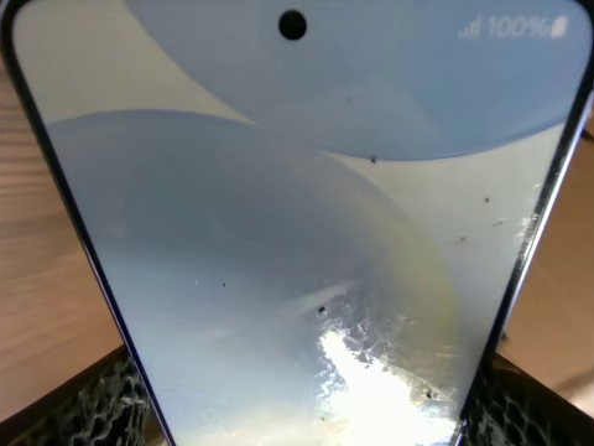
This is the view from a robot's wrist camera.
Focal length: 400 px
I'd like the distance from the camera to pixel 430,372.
Pixel 430,372 sits about 82 mm away.
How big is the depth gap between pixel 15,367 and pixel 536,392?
That's about 167 mm.
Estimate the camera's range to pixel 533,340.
That's 854 mm.
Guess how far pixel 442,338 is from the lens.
Around 77 mm.
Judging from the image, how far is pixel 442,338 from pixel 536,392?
The distance is about 18 mm.
